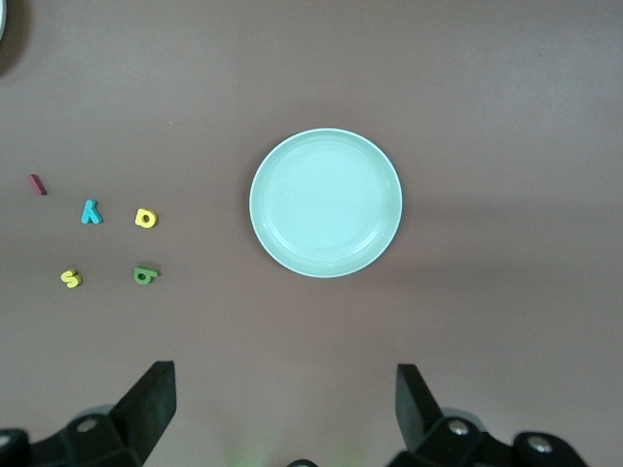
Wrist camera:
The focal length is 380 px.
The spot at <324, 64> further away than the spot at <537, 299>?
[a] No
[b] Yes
a
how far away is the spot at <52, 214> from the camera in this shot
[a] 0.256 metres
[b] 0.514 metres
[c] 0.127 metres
b
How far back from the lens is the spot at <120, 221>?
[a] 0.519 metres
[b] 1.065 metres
a
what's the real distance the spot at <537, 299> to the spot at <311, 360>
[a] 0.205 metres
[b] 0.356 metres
b
